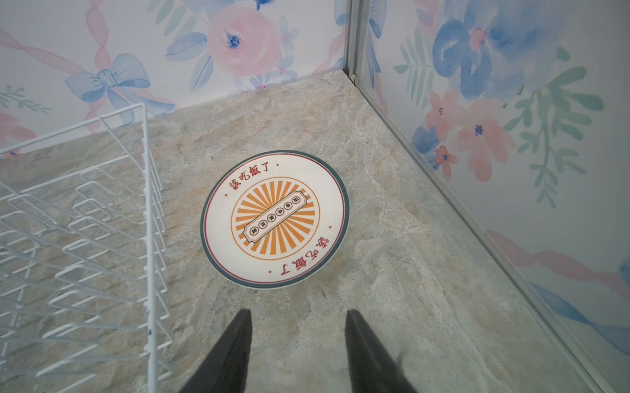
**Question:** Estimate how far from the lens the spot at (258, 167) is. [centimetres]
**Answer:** 31.4 cm

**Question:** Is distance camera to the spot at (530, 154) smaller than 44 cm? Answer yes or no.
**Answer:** Yes

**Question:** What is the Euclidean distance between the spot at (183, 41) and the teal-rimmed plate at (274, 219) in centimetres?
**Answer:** 38.8 cm

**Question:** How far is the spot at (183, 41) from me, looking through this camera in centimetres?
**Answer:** 42.1 cm

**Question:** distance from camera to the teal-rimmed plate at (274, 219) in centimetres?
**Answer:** 27.0 cm

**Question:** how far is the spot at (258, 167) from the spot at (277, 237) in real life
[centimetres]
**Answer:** 10.6 cm

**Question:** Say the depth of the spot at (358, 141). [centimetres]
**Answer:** 36.8 cm

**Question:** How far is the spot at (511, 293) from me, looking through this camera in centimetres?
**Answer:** 23.0 cm

